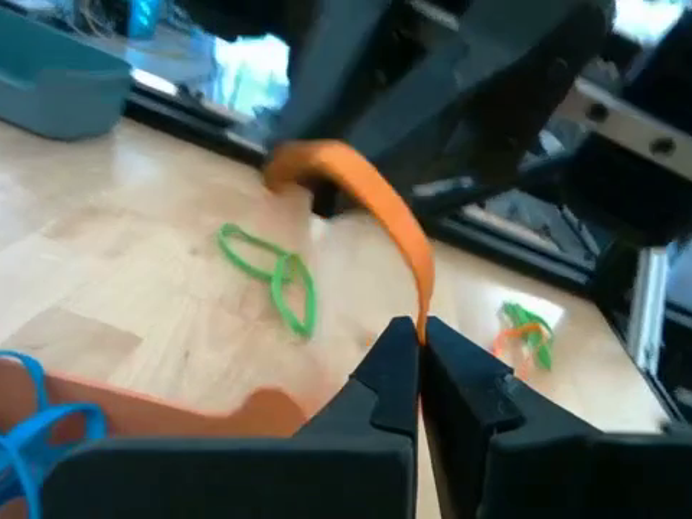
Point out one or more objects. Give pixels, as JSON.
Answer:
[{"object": "orange rubber band", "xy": [366, 203]}]

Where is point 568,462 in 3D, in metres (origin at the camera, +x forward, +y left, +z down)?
(0.038, -0.019, 0.017)

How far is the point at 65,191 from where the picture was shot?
1.089 feet

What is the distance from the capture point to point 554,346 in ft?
1.281

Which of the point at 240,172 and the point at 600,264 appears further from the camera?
the point at 600,264

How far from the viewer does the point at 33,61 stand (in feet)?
1.470

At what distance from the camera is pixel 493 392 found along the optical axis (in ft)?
0.221

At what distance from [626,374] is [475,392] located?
405 mm

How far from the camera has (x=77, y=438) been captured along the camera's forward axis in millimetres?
160

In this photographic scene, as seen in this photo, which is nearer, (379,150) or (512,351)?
(379,150)

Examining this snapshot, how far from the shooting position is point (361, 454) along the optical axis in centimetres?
3.4

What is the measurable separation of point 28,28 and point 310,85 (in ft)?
1.600

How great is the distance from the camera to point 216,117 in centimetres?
52.8

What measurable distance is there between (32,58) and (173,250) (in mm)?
284

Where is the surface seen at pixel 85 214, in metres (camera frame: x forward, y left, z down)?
(0.317, 0.172, -0.030)

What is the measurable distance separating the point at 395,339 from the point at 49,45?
0.501 meters

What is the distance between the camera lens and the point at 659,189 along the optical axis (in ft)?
0.449

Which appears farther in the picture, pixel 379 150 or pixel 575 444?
pixel 379 150
